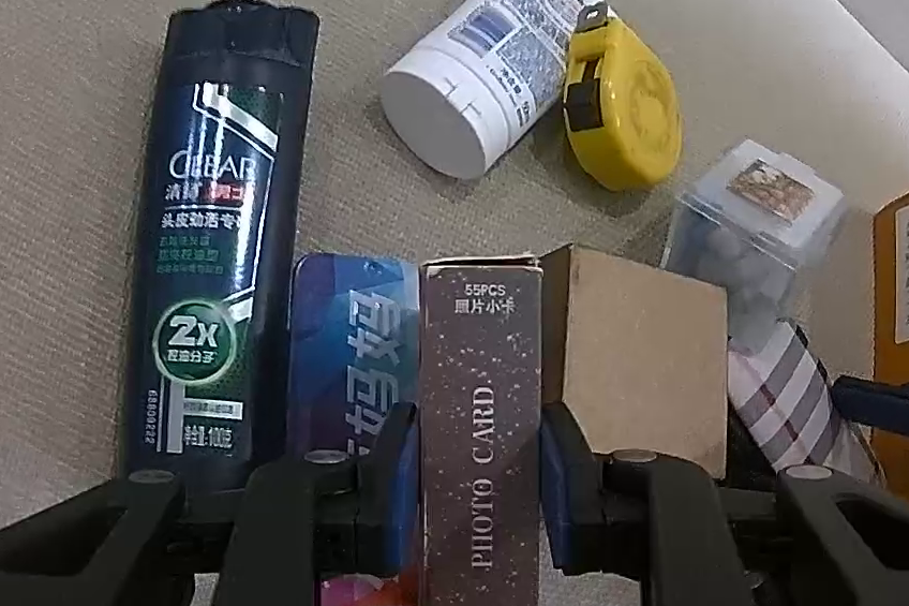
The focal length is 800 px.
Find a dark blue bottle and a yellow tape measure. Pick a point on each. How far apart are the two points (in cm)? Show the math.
Dark blue bottle: at (219, 197), depth ≈ 17.9 cm
Yellow tape measure: at (619, 90), depth ≈ 25.1 cm
Difference across the image ≈ 11.0 cm
Depth difference = 25.1 − 17.9 = 7.2 cm
Total distance = √(difference across the image² + depth difference²) = √(11.0² + 7.2²) = 13.1 cm
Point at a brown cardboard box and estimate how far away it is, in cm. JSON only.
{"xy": [672, 357], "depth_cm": 21.1}
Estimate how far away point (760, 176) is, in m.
0.25
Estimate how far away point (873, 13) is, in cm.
49.6
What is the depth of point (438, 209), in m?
0.24
